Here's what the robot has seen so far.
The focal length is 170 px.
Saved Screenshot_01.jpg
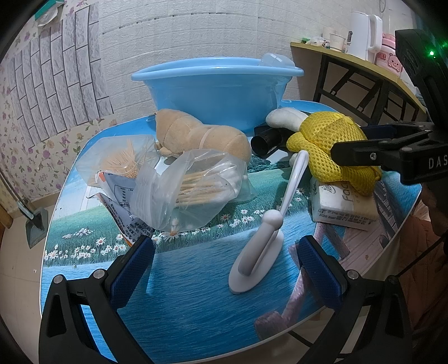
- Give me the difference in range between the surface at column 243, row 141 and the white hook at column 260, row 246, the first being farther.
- roughly 5.6 centimetres
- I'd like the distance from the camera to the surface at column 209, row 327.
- roughly 7.6 centimetres
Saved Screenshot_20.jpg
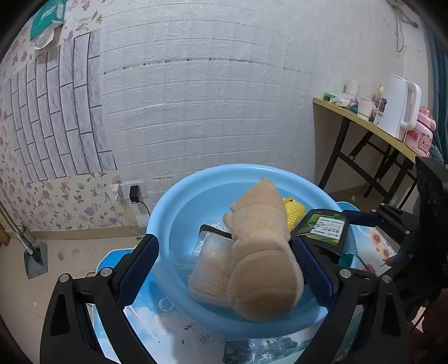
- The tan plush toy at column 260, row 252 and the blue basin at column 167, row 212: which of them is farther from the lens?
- the blue basin
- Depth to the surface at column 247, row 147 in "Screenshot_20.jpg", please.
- roughly 74.3 centimetres
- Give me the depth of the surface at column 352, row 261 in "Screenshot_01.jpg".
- roughly 9.9 centimetres
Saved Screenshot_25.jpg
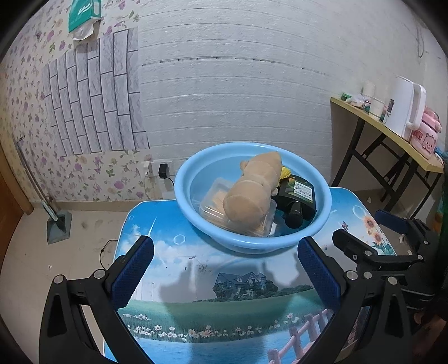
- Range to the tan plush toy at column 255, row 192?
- roughly 15.7 centimetres
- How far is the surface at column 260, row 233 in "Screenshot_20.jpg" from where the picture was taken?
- roughly 12.0 centimetres
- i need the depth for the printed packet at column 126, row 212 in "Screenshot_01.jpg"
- roughly 10.4 centimetres
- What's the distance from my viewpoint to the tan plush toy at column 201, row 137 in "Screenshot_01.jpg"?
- roughly 13.6 centimetres
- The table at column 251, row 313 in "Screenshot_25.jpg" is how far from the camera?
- roughly 18.9 centimetres
